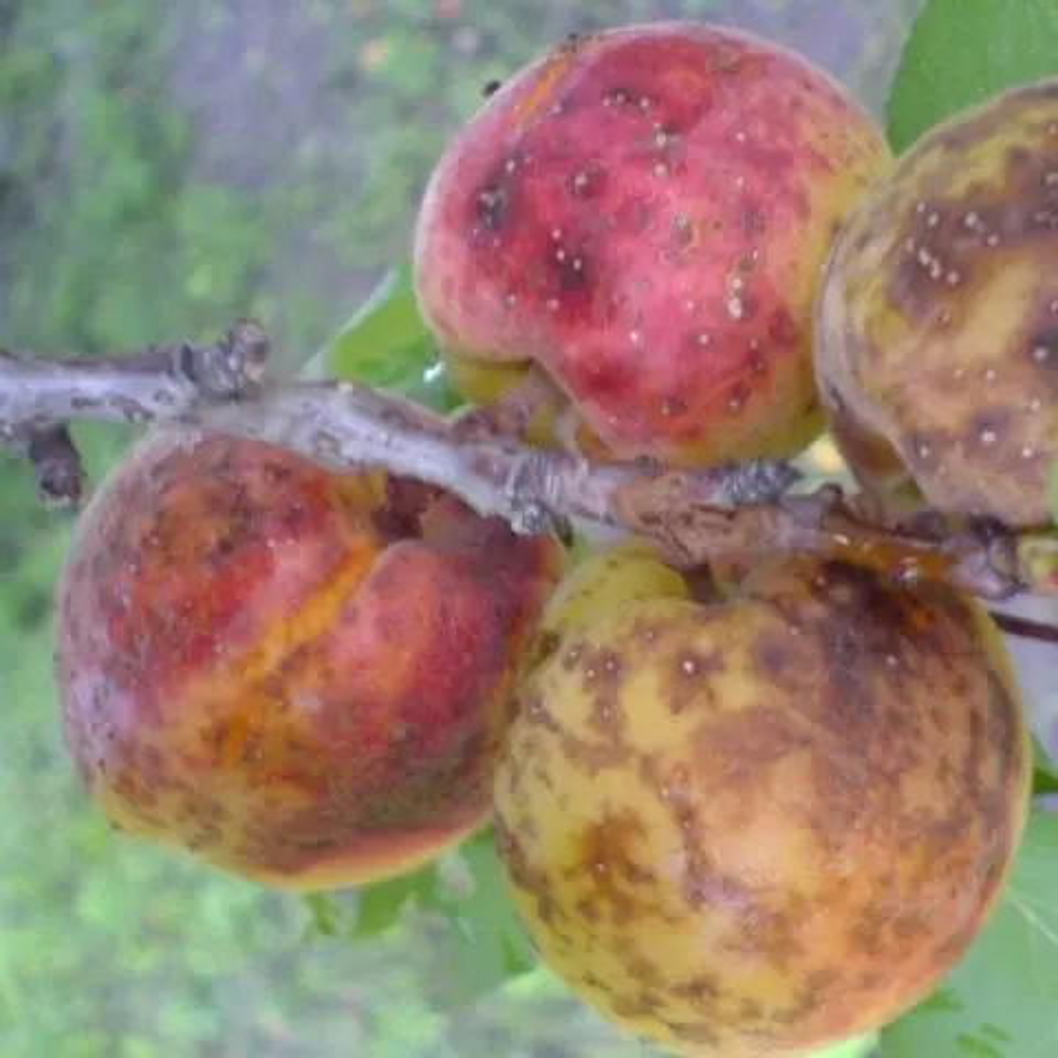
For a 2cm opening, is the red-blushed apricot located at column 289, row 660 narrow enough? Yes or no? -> No.
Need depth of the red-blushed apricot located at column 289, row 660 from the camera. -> 25.0cm.
